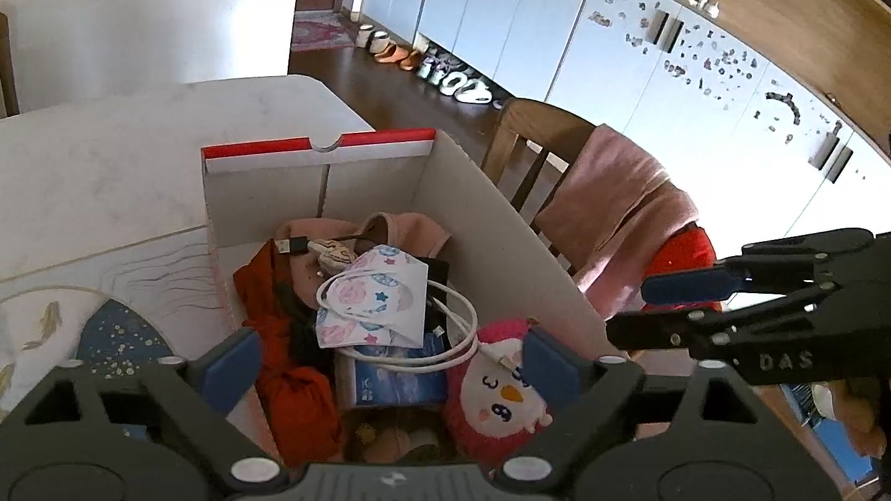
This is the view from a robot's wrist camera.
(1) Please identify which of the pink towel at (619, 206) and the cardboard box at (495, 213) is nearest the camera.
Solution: the cardboard box
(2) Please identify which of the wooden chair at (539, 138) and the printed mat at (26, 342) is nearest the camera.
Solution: the printed mat
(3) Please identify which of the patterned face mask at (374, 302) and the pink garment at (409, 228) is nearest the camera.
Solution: the patterned face mask
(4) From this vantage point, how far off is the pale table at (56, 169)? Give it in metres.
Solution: 0.416 meters
